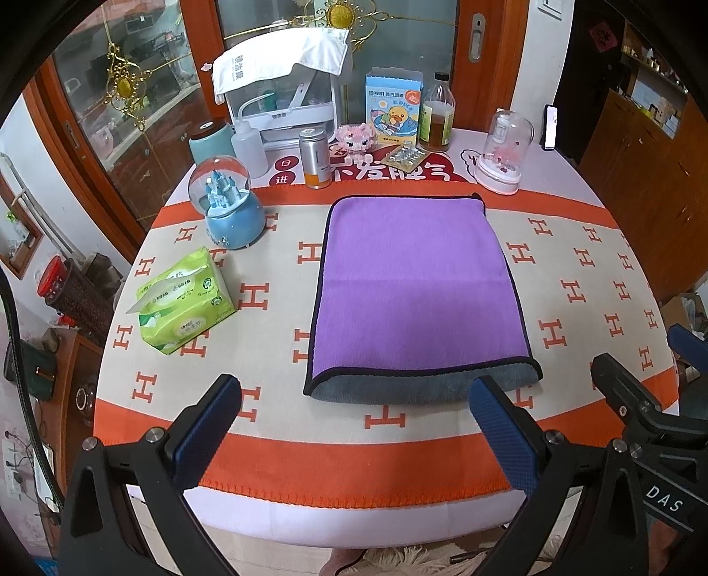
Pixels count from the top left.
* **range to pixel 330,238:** 411 millimetres
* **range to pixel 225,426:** 93 millimetres
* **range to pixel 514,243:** 408 millimetres
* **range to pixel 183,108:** 1247 millimetres
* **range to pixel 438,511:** 224 millimetres
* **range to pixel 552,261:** 387 millimetres
